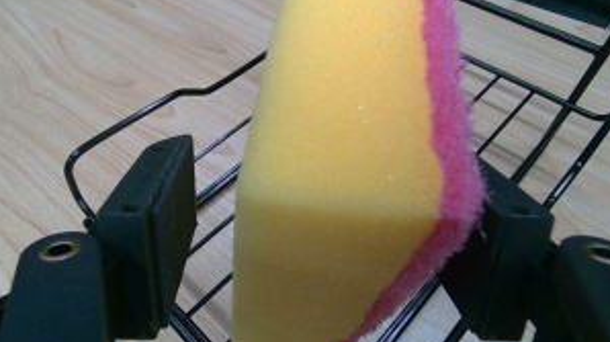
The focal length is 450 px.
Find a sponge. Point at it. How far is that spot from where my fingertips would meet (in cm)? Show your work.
Where the fingertips would meet: at (302, 181), depth ≈ 11.2 cm
Sponge: at (359, 195), depth ≈ 5.2 cm
Forward = object depth − fingertip depth = 5.2 − 11.2 = -6.0 cm
Right of the fingertips ≈ 0.2 cm
Down from the fingertips ≈ -0.2 cm
Total distance = √(forward² + right² + down²) = √((-6.0)² + 0.2² + (-0.2)²) = 6.0 cm
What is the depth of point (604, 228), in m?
0.20
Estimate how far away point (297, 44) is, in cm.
6.9
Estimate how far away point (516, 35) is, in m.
0.30
